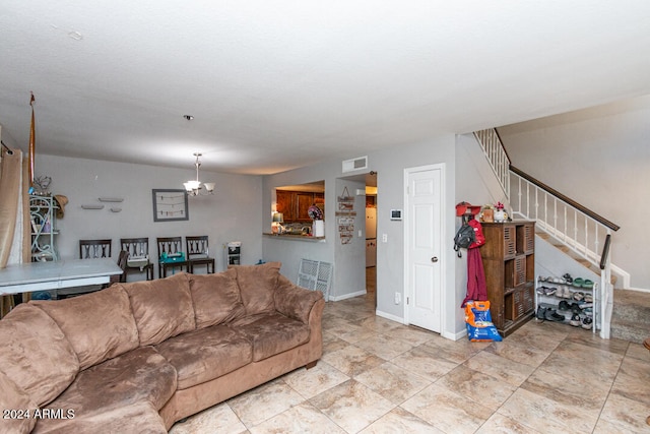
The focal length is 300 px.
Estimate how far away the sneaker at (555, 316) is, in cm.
415.6
